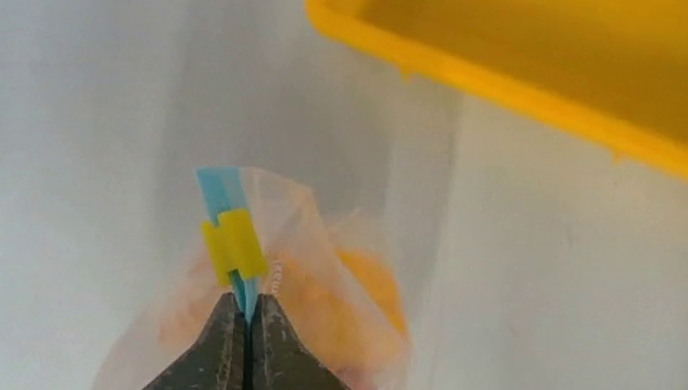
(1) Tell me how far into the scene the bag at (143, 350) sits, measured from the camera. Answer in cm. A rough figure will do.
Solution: Approximately 39 centimetres
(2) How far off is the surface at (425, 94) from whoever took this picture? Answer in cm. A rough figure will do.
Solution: Approximately 40 centimetres
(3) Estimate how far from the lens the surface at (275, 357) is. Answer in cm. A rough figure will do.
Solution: Approximately 10 centimetres
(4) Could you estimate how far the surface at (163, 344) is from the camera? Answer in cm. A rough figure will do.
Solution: Approximately 39 centimetres
